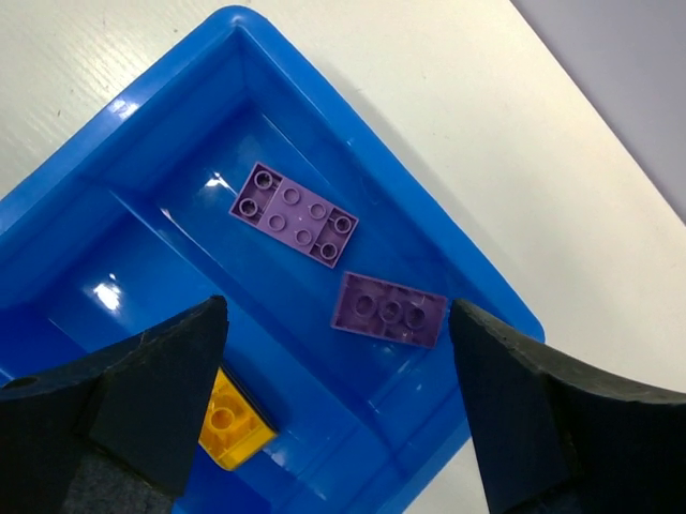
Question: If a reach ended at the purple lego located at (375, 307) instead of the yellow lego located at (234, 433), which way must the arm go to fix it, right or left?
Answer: left

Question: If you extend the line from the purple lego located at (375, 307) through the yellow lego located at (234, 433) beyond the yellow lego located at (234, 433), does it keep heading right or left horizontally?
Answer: left

